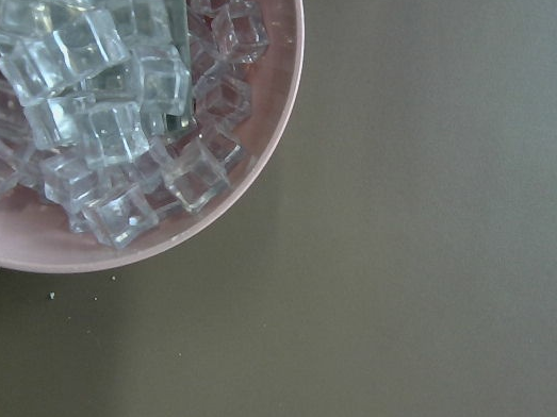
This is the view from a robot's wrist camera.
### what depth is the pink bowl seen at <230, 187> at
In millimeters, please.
218

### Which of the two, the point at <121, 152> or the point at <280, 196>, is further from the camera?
point at <280, 196>

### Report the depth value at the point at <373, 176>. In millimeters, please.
309

